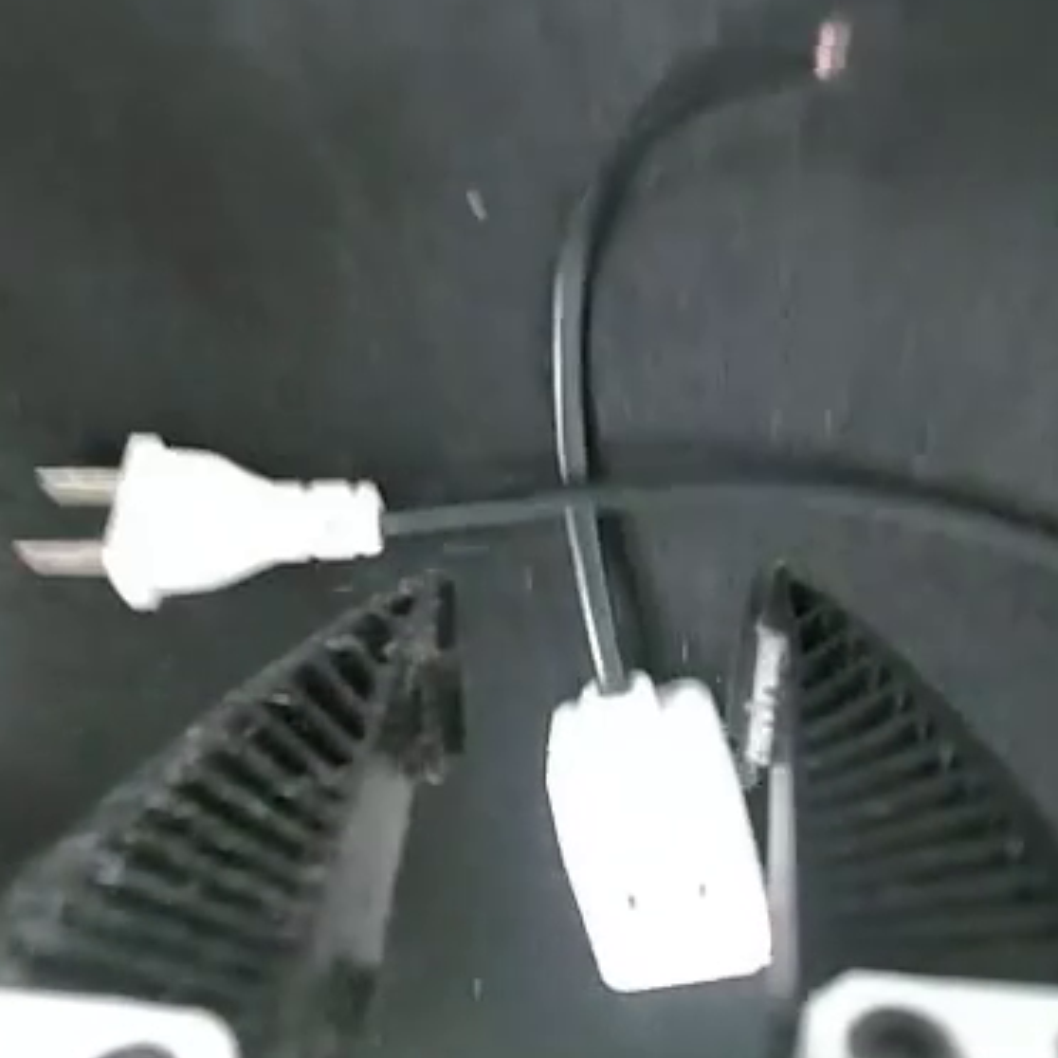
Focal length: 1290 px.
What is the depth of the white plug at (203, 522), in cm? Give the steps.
Physical size ≈ 2.3 cm
Edges: (188, 594), (219, 455)
Size in pixels = √((219 - 188)² + (594 - 455)²) = 142 px
Distance from the camera = focal length × physical size / size in pixels = 1290 × 2.3 / 142 = 20.9 cm
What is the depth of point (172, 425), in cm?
20.1
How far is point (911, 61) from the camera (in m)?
0.17
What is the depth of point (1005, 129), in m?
0.17
